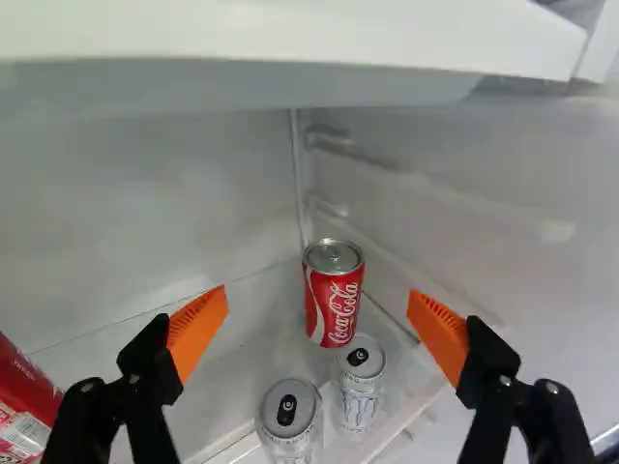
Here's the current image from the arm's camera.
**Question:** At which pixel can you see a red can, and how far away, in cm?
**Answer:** x=333, y=295, 19.7 cm

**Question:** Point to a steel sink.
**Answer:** Not in the image.

